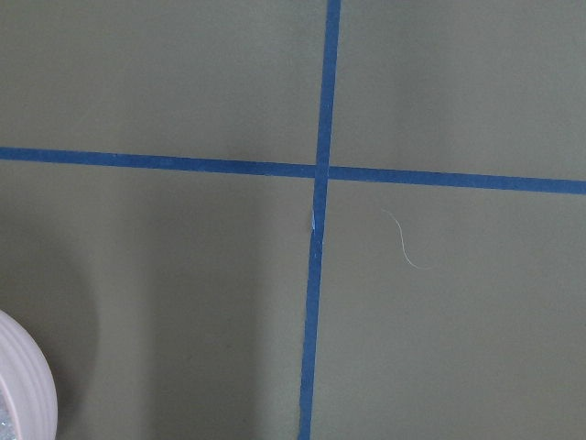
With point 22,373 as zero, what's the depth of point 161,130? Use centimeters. ~7.7 cm
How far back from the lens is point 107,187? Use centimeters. ~33.1 cm
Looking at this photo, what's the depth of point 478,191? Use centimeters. ~32.0 cm
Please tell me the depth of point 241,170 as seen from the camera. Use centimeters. ~32.6 cm
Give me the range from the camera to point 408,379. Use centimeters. ~32.5 cm
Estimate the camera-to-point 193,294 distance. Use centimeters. ~33.0 cm
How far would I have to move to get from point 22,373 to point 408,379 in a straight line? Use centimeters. ~26.3 cm
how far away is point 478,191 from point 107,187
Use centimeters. ~28.5 cm
